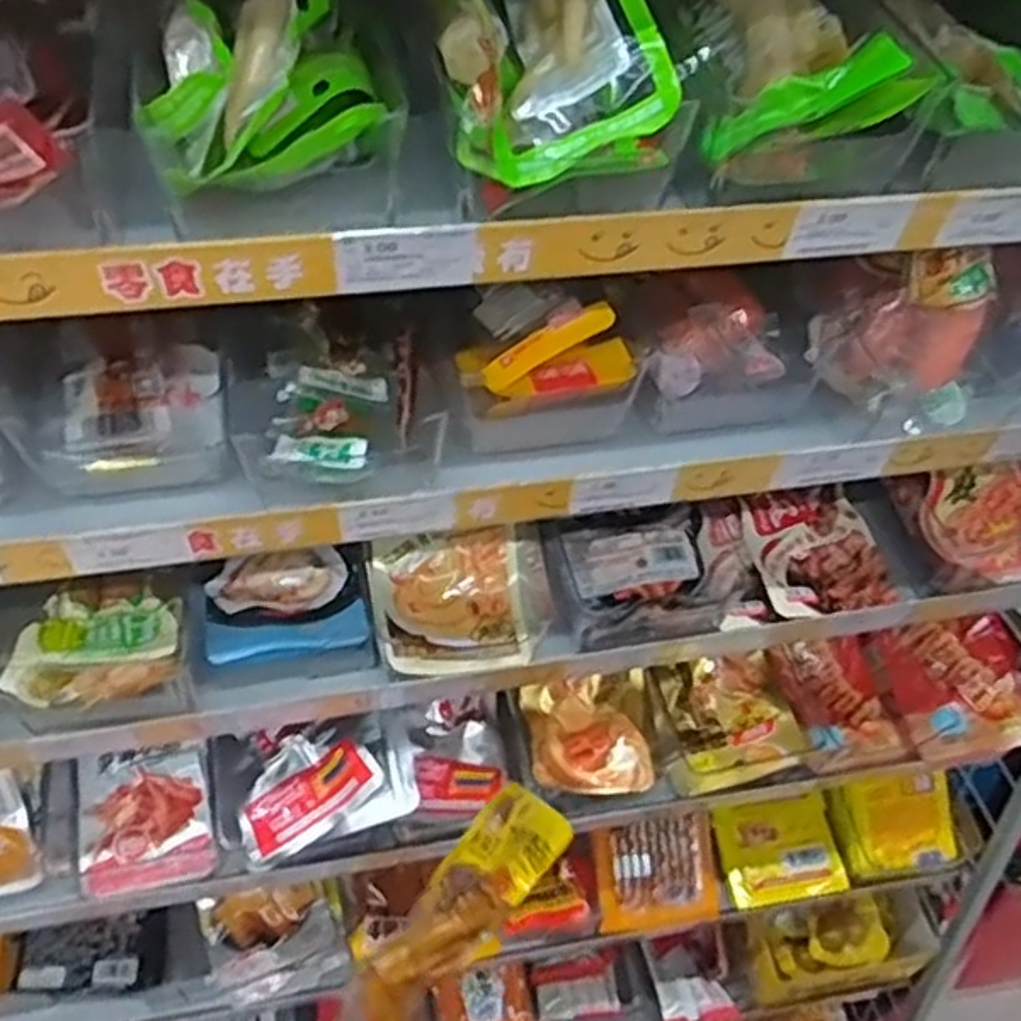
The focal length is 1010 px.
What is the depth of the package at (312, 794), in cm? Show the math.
Edge pixels: (247, 855), (370, 750)
Actual span ≈ 9.5 cm
Span in pixels = sqrt((370 - 247)^2 + (855 - 750)^2) = 162 px
Depth = focal length * actual span / span in pixels = 1010 * 9.5 / 162 = 59.2 cm
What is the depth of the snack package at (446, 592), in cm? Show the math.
Edge pixels: (369, 586), (540, 586)
Actual span ≈ 9.6 cm
Span in pixels = 540 - 369 = 171 px
Depth = focal length * actual span / span in pixels = 1010 * 9.6 / 171 = 56.7 cm
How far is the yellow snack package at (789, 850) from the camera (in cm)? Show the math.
Edge pixels: (719, 864), (835, 841)
Actual span ≈ 9.2 cm
Span in pixels = sqrt((835 - 719)^2 + (864 - 841)^2) = 118 px
Depth = focal length * actual span / span in pixels = 1010 * 9.2 / 118 = 78.7 cm
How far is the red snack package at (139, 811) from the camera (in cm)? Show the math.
Edge pixels: (147, 750), (147, 890)
Actual span ≈ 8.7 cm
Span in pixels = 890 - 750 = 140 px
Depth = focal length * actual span / span in pixels = 1010 * 8.7 / 140 = 62.8 cm
